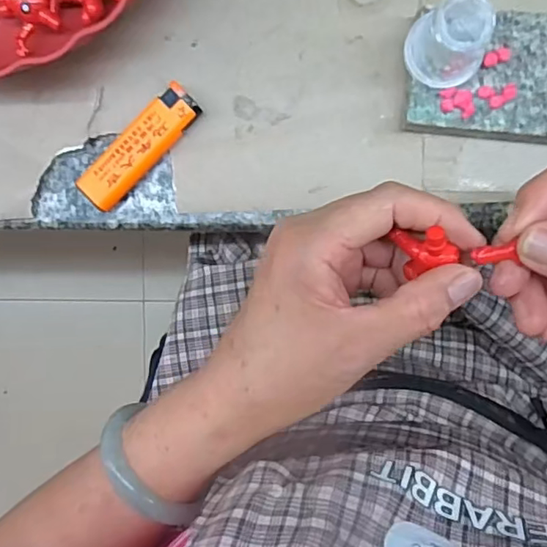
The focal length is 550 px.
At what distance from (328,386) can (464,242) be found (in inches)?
3.09

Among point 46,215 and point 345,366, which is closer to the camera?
point 345,366

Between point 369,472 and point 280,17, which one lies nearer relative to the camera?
point 369,472

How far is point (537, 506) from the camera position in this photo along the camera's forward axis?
243 millimetres

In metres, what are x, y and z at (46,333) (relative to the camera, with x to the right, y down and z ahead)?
(-0.469, 0.125, 1.126)

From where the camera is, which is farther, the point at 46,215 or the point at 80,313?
the point at 80,313

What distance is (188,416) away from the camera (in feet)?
0.797

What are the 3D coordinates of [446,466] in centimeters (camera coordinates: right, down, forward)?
(7.7, 8.6, 24.8)

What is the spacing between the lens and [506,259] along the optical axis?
0.218m

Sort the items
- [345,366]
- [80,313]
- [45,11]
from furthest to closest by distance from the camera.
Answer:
[80,313] → [45,11] → [345,366]

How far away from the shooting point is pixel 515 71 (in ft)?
0.928

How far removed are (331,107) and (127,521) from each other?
0.238 metres

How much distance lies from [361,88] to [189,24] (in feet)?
0.338

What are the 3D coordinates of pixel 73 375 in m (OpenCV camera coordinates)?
(-0.415, 0.211, 1.131)

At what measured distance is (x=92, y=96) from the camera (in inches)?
12.25

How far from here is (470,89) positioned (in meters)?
0.285

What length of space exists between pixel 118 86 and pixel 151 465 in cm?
20.6

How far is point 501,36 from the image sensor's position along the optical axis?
28.3 cm

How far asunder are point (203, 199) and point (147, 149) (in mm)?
41

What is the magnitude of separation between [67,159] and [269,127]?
0.119 meters

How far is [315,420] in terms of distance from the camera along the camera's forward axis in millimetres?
350

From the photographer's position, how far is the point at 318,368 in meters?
0.217

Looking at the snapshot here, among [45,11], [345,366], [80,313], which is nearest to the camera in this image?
[345,366]
